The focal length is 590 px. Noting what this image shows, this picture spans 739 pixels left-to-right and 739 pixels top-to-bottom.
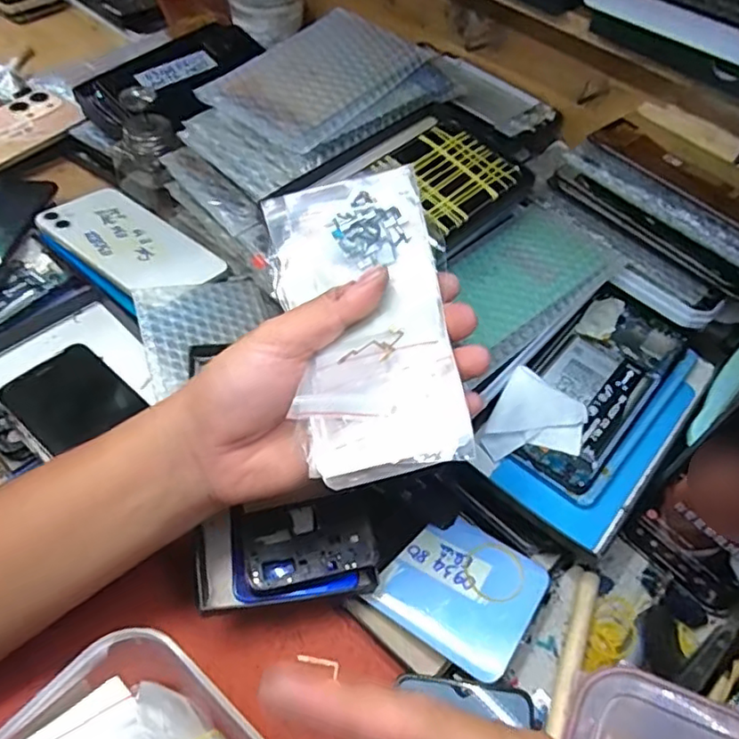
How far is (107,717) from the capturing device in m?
0.264

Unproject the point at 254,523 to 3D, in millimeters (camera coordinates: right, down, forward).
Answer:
(-67, 89, 346)

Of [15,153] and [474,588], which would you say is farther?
[15,153]

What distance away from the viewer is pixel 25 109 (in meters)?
0.581

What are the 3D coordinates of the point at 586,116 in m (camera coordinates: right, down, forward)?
(0.175, -0.204, 0.479)

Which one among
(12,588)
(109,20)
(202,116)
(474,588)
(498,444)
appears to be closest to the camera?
(12,588)

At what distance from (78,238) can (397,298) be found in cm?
30.2

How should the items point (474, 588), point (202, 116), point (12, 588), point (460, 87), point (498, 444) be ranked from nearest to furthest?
point (12, 588), point (474, 588), point (498, 444), point (202, 116), point (460, 87)

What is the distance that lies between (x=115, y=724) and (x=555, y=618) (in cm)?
24.1

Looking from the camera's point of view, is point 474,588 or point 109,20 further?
point 109,20

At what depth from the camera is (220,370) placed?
0.274 metres

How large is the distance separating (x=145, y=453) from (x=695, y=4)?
36.9 centimetres

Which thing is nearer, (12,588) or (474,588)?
(12,588)

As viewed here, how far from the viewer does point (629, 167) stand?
400 mm

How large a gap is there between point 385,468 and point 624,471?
6.97 inches

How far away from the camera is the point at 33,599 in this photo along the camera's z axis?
279mm

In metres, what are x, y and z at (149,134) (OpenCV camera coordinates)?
(-0.171, -0.182, 0.461)

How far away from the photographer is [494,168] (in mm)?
410

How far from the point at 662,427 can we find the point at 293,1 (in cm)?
52.5

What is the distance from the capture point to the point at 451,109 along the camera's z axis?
17.74 inches

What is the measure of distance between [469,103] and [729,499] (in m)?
0.337

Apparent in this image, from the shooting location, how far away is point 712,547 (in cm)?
34.6

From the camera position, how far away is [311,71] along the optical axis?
0.418 meters
